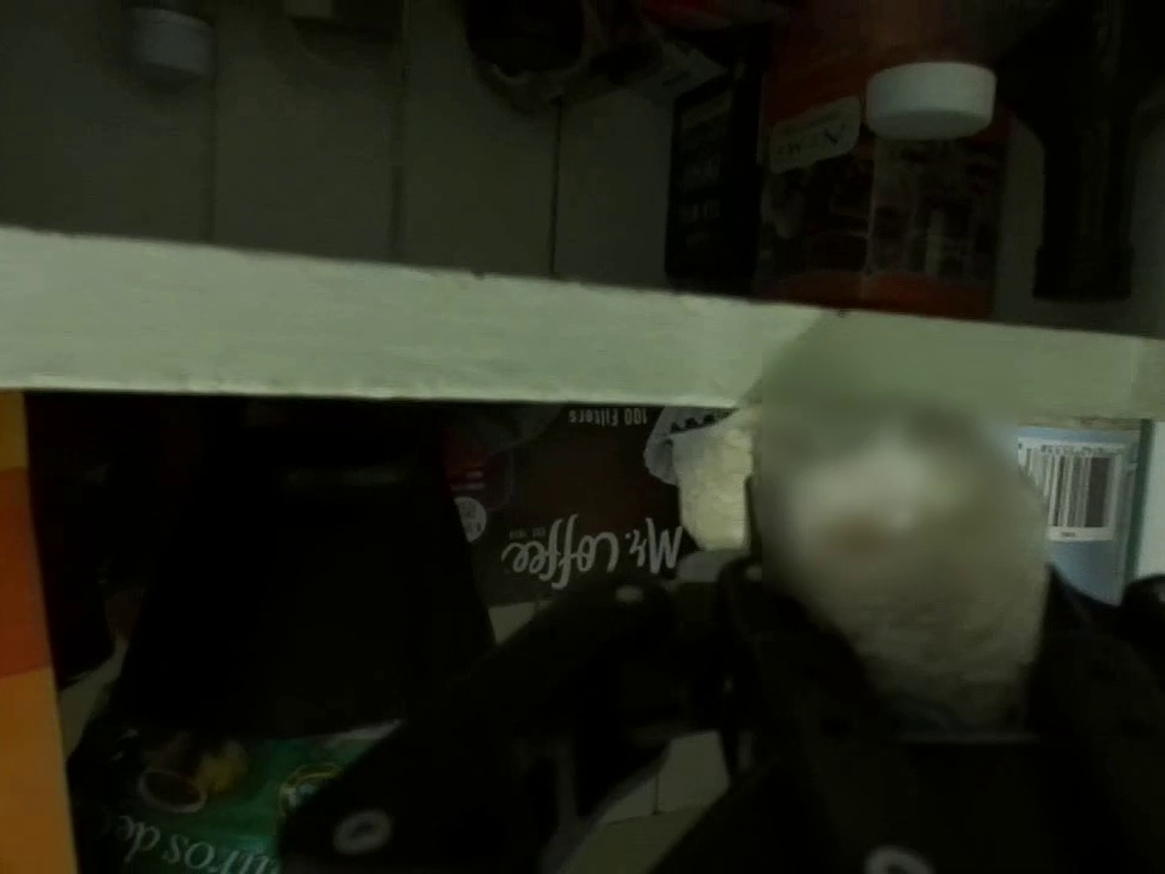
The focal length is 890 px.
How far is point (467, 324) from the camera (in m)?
0.147
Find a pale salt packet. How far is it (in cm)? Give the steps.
Location: (921, 569)
Endpoints: (759, 556), (1048, 564)
Size in the image = sqrt((1048 - 759)**2 + (564 - 556)**2) = 289 px
True size ~ 4.0 cm
Distance = focal length * true size / size in the image = 890 * 4.0 / 289 = 12.3 cm
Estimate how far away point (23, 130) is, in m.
0.361
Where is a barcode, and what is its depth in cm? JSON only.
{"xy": [1083, 497], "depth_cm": 29.0}
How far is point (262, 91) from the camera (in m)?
0.397
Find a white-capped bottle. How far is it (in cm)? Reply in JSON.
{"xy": [932, 102], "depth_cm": 27.4}
